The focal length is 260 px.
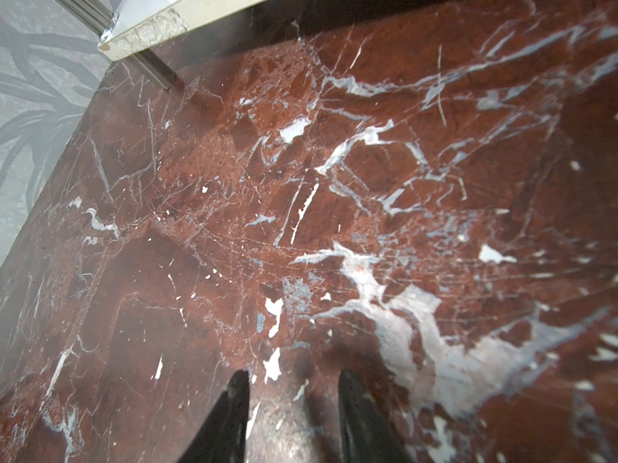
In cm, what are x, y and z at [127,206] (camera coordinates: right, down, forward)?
(-17.9, -2.3, 24.4)

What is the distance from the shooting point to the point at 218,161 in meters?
0.191

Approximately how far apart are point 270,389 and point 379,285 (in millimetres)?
63

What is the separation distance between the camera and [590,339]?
76 mm

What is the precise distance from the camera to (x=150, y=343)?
161 millimetres

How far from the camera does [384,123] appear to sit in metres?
0.131

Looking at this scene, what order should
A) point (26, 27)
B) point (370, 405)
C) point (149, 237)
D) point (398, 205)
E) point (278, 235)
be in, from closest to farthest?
point (370, 405) < point (398, 205) < point (278, 235) < point (149, 237) < point (26, 27)

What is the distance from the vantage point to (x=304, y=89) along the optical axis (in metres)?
0.170

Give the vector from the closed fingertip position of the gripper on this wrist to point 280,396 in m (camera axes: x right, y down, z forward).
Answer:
(-0.004, 0.014, 0.016)

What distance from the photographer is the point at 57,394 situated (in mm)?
196

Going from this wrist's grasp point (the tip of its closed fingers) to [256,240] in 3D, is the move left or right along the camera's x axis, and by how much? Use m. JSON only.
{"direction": "left", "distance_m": 0.022}

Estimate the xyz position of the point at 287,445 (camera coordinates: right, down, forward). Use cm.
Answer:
(-0.9, 7.9, 10.2)

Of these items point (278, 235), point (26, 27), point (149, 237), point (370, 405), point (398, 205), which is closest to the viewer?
point (370, 405)

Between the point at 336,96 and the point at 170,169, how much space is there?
0.157m

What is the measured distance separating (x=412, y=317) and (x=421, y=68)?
110 millimetres

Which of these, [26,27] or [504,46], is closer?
[504,46]

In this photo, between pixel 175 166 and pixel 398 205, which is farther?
pixel 175 166

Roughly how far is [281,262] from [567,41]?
13.9 centimetres

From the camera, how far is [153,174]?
237 mm

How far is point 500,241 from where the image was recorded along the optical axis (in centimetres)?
9.3

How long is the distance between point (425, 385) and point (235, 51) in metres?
0.273

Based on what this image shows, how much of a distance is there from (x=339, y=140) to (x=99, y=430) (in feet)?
0.736

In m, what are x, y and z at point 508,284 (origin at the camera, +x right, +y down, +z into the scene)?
(0.063, 0.016, 0.088)

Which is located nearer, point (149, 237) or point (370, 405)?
point (370, 405)

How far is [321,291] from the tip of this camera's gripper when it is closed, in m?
0.037

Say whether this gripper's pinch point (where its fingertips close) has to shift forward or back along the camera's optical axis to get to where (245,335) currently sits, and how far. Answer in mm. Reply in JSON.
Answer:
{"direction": "forward", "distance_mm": 35}

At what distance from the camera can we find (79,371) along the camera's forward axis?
0.191m
